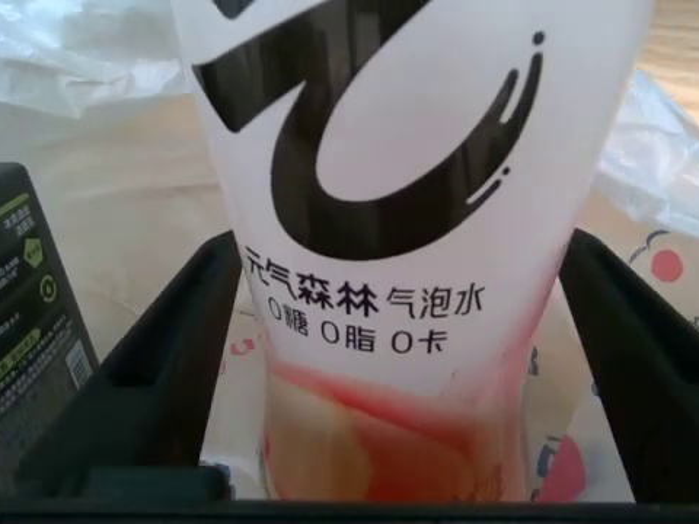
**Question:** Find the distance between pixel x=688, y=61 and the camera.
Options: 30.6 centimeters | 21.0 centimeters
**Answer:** 30.6 centimeters

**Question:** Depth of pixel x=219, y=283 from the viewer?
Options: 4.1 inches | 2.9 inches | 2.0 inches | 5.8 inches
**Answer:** 4.1 inches

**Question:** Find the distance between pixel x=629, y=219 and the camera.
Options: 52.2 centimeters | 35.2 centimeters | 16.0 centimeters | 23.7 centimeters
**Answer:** 16.0 centimeters

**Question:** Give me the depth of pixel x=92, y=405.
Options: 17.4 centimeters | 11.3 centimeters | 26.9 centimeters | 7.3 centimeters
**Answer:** 7.3 centimeters

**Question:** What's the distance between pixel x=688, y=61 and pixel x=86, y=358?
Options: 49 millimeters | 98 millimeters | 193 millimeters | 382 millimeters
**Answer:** 382 millimeters

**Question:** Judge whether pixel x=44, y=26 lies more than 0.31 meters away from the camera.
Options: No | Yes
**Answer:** No

